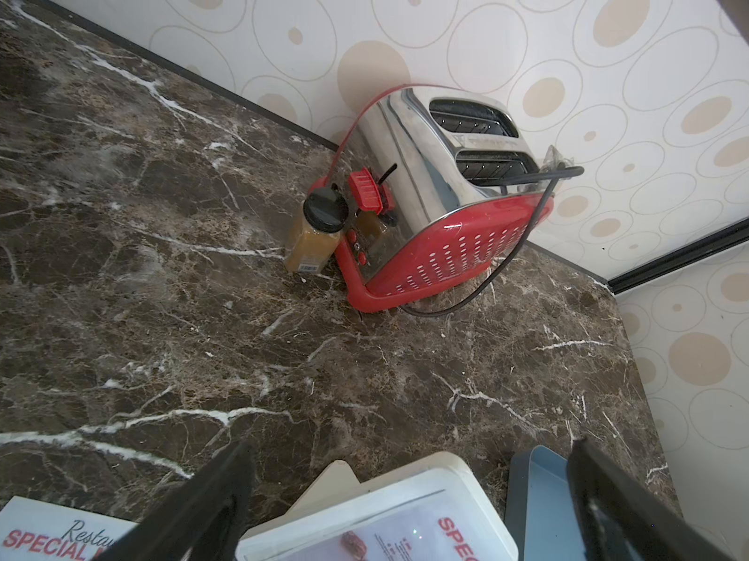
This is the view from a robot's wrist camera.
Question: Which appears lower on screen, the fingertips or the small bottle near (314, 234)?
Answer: the fingertips

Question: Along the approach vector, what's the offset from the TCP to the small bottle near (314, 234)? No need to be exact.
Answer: 9 inches

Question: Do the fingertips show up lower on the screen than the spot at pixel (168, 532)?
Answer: no

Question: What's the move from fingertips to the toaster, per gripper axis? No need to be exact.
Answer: right by 1 inch, up by 2 inches and forward by 10 inches

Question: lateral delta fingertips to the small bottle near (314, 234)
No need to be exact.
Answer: left by 4 inches

